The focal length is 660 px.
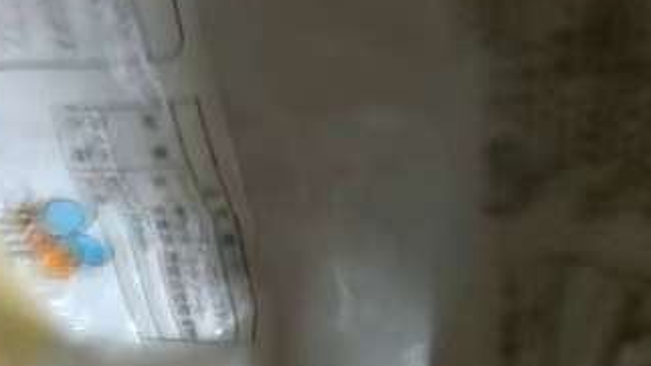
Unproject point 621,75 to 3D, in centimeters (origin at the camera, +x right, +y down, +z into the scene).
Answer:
(5.7, -2.0, 12.8)

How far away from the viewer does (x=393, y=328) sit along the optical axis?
144mm

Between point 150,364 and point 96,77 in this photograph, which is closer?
point 96,77

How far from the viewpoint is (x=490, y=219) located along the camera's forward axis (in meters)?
0.14

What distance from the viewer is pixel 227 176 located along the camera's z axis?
0.430 feet

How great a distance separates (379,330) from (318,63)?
60 mm

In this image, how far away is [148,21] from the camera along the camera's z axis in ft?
0.40

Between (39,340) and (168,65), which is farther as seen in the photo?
(39,340)

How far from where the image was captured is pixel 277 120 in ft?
0.42

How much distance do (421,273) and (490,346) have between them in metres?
0.03

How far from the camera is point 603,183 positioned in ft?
0.44

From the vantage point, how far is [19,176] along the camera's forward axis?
0.432ft

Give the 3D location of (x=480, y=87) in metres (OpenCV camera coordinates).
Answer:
(0.030, -0.018, 0.129)

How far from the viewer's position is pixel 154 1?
120 mm

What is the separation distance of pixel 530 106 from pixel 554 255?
0.03 m

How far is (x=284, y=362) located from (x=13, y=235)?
0.208ft

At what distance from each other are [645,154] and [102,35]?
10.8 centimetres

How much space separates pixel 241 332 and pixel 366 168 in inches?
1.79

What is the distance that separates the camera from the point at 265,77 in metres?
0.13

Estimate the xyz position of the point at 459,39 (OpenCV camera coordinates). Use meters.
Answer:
(0.025, -0.027, 0.126)
